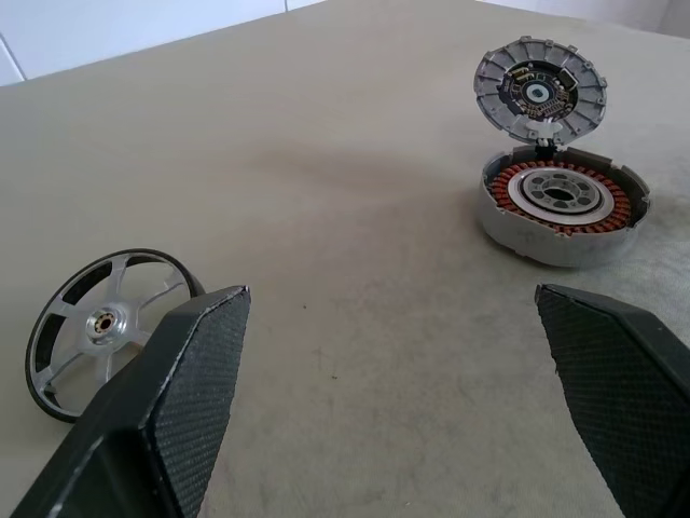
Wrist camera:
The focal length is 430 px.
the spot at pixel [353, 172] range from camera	0.319 m
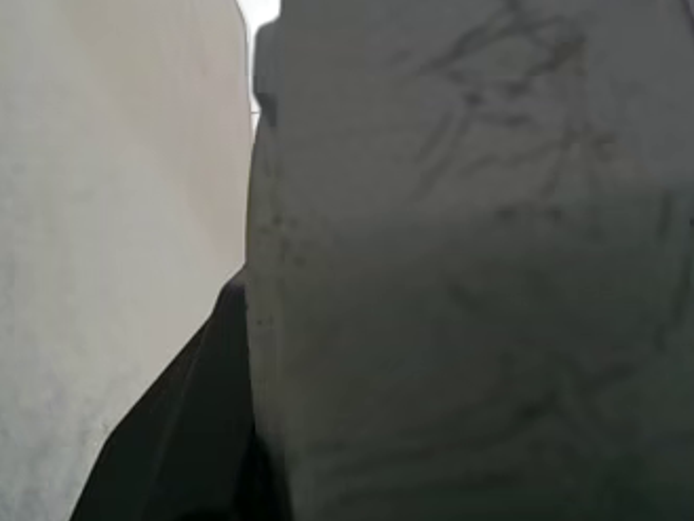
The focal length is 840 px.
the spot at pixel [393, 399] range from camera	0.062 m
